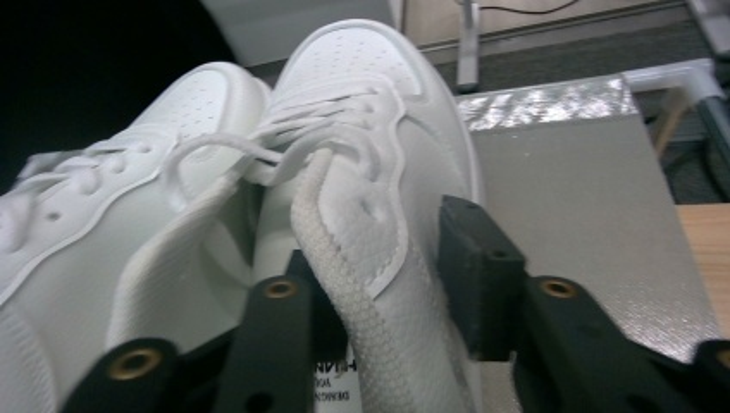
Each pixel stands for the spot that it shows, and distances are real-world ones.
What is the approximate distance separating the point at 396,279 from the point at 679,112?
205 millimetres

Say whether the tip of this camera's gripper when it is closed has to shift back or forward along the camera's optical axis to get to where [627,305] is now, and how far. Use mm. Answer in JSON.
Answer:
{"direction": "forward", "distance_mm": 28}

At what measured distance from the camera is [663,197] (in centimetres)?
15.7

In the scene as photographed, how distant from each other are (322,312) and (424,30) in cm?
177.5

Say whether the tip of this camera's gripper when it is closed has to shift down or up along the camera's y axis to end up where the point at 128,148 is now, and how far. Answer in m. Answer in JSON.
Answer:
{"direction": "up", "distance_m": 0.031}

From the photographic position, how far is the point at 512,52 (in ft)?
4.65

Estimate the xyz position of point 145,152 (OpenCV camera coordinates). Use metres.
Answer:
(-0.095, -0.023, 0.162)

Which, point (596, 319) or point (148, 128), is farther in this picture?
point (148, 128)

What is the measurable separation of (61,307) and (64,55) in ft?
3.92

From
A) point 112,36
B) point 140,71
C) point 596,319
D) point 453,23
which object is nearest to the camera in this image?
point 596,319

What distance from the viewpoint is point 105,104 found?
3.598ft

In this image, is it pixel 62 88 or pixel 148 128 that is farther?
pixel 62 88

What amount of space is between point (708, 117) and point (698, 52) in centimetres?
138.5

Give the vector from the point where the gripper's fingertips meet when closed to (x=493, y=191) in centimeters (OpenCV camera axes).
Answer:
(5.4, -1.3, 7.1)

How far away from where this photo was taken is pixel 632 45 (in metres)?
1.27

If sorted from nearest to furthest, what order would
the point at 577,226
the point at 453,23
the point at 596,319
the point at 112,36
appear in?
1. the point at 596,319
2. the point at 577,226
3. the point at 112,36
4. the point at 453,23

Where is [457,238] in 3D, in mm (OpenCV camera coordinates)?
(22, 8, 87)

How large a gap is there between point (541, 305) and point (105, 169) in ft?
0.54

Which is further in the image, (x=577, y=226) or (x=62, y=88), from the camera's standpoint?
(x=62, y=88)

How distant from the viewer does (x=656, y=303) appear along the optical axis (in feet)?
0.45

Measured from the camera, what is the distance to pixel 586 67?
128.1 centimetres

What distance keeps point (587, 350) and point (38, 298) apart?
149mm

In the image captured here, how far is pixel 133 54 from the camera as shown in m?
1.12

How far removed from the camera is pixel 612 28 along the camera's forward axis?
1.34 meters

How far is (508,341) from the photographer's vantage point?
78 mm

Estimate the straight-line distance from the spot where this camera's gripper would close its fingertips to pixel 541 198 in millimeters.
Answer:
96

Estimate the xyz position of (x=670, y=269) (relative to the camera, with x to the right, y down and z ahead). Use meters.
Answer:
(0.118, 0.024, 0.142)
